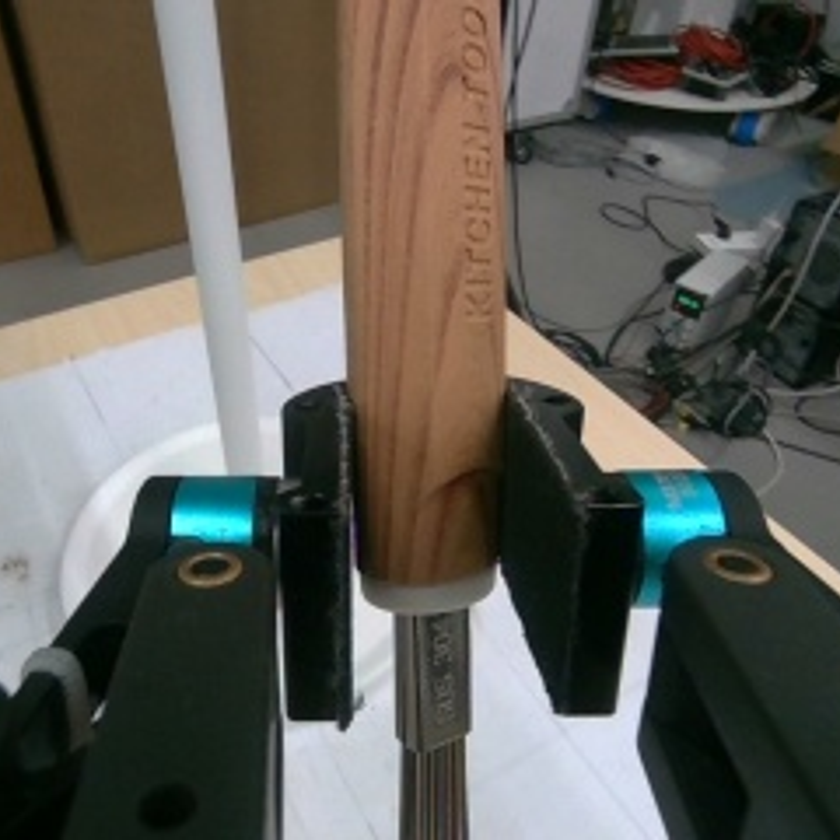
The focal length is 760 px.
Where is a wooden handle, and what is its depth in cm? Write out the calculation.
Pixel: (421, 43)
Opposite edges: (348, 294), (502, 292)
Apparent span = sqrt((502 - 348)^2 + (294 - 292)^2) = 154 px
Physical span: about 2.0 cm
Distance = focal length * physical span / apparent span = 760 * 2.0 / 154 = 9.9 cm
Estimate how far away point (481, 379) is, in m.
0.10
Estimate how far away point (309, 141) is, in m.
2.05
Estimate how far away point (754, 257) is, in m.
1.72
